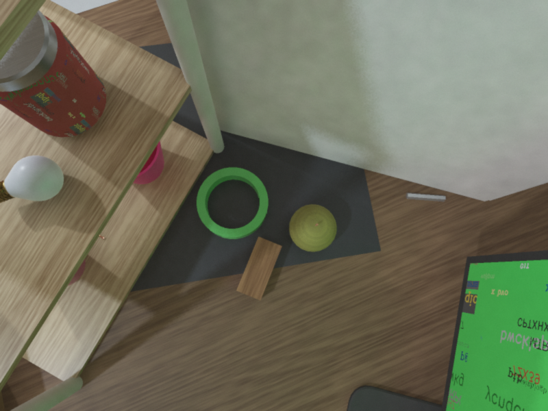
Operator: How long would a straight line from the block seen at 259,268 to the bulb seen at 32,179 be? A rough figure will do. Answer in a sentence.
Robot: Taking depth into account, the block seen at 259,268 and the bulb seen at 32,179 are 288 mm apart.
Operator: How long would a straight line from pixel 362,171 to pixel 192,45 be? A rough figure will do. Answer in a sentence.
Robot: Taking depth into account, pixel 362,171 and pixel 192,45 are 339 mm apart.
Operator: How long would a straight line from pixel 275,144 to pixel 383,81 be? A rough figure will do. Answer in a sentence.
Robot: Taking depth into account, pixel 275,144 and pixel 383,81 are 250 mm apart.
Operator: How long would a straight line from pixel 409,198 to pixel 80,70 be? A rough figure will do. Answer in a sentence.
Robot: Taking depth into account, pixel 409,198 and pixel 80,70 are 449 mm apart.
